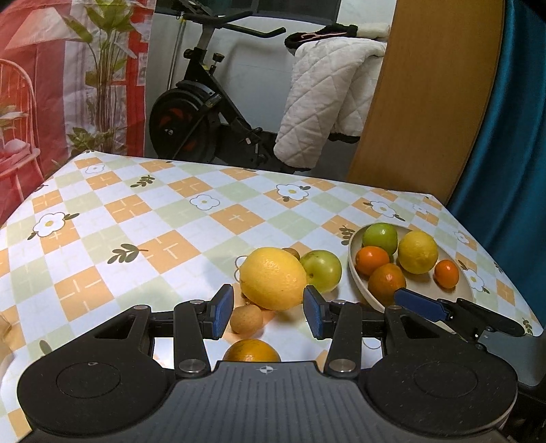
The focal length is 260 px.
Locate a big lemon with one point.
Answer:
(272, 278)

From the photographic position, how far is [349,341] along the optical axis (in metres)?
0.07

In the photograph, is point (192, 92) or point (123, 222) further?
point (192, 92)

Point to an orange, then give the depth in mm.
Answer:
[251, 351], 158 mm

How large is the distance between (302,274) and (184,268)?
124 millimetres

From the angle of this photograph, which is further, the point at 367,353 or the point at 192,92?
the point at 192,92

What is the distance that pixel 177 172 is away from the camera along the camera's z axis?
427 mm

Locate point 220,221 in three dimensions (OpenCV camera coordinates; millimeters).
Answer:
(-61, -13, 334)

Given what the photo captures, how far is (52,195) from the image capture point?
1.011 feet

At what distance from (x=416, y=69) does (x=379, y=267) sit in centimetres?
55.8

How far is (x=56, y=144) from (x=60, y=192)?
51.7cm

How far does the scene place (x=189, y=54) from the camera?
95.3 cm

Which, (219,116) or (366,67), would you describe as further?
(219,116)

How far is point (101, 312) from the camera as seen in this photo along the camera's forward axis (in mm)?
192

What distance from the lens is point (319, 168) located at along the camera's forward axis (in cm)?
119.0

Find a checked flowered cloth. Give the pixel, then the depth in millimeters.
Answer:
[143,218], 310 millimeters

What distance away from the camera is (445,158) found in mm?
554

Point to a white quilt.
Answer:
(324,102)

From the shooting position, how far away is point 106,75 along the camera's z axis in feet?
2.14

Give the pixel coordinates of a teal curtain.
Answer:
(512, 136)

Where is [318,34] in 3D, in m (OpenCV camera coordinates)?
(0.199, -0.767, 0.763)

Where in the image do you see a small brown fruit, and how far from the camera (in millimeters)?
(246, 318), 201 millimeters

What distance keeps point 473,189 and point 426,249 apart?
47.2cm
